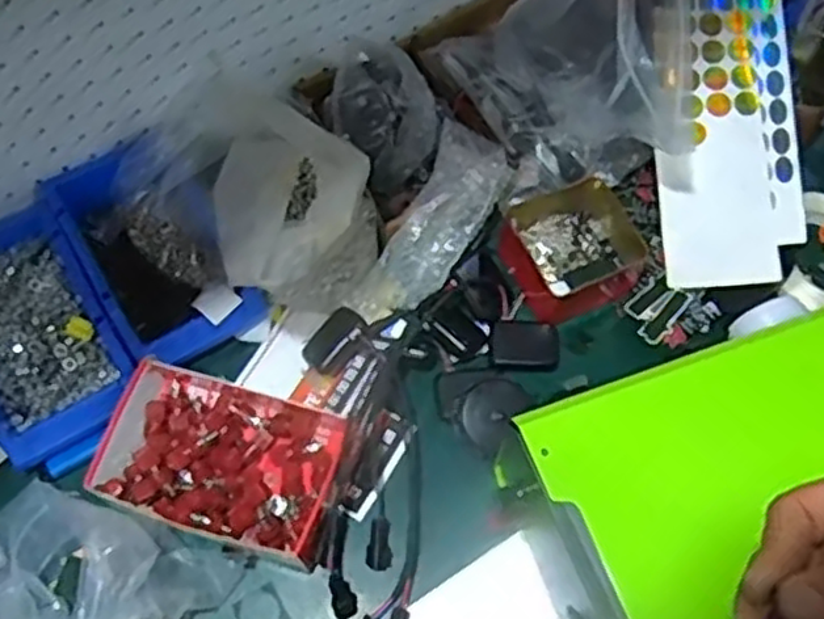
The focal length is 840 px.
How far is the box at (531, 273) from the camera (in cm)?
73.8
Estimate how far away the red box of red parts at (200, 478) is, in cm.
64.1
